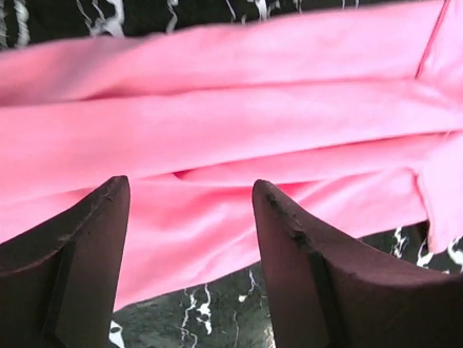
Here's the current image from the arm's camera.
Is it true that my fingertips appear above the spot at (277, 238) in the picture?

yes

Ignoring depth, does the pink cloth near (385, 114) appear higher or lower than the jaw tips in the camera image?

higher

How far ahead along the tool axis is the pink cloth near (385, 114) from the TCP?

0.129 metres

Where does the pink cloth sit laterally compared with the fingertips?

right by 0.142 metres

